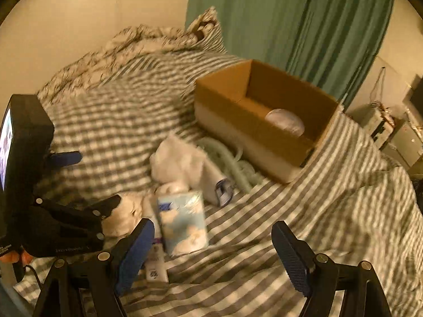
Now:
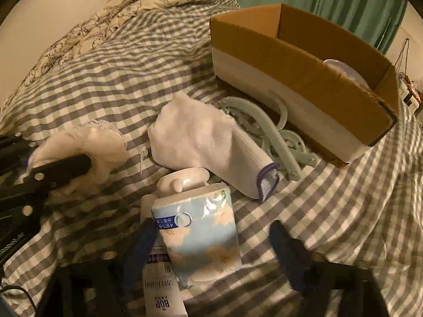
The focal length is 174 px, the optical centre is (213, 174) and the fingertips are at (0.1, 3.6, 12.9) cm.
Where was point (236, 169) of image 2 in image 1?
[204, 185]
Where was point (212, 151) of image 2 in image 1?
[190, 173]
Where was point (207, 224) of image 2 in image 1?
[188, 211]
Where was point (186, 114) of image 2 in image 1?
[175, 149]
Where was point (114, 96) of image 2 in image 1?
[125, 130]
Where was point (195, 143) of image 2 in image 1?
[180, 167]
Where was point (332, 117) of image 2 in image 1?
[271, 151]
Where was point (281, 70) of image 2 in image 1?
[237, 122]
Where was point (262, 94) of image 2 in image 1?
[227, 137]
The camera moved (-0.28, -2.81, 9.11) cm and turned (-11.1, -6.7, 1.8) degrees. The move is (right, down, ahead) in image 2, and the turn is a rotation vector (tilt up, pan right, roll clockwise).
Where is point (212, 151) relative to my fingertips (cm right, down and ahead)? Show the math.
Same point in image 1: (190, 173)
Lens distortion: small
Corrected for the turn = (190, 173) rotated by (11.1, 6.7, -1.8) degrees = (210, 139)
Shift in y = 139 - 151 = -12 px
Pixels from centre = 139 - 174 = -35 px
Depth = (focal length · move down - pixels from centre · move ahead) / shift = (174 · (-2.81) - (-35) · 9.11) / (-12) = (-488.94 - (-318.85)) / (-12) = -170.09 / (-12) = 14.2 cm
Right of the camera = (x - centre x) · depth / focal length = (212 - 213) · 14.2 / 174 = -0.1 cm
Down from the camera = (y - centre y) · depth / focal length = (151 - 174) · 14.2 / 174 = -1.9 cm
Offset = (right, down, depth) - fingertips = (-0.1, -1.9, 14.2) - (0.1, 3.6, 12.9) = (-0.2, -5.5, 1.3) cm
Between the fingers? no
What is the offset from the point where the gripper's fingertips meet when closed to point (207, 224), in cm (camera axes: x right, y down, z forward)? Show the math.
Same point in image 1: (188, 211)
Lens distortion: small
Corrected for the turn = (188, 211) rotated by (11.1, 6.7, -1.8) degrees = (210, 177)
Shift in y = 177 - 224 = -47 px
Pixels from centre = 177 - 174 = 3 px
Depth = (focal length · move down - pixels from centre · move ahead) / shift = (174 · (-2.81) - 3 · 9.11) / (-47) = (-488.94 - 27.33) / (-47) = -516.27 / (-47) = 11.0 cm
Right of the camera = (x - centre x) · depth / focal length = (207 - 213) · 11.0 / 174 = -0.4 cm
Down from the camera = (y - centre y) · depth / focal length = (224 - 174) · 11.0 / 174 = 3.2 cm
Offset = (right, down, depth) - fingertips = (-0.4, 3.2, 11.0) - (0.1, 3.6, 12.9) = (-0.5, -0.4, -1.9) cm
Between the fingers? yes
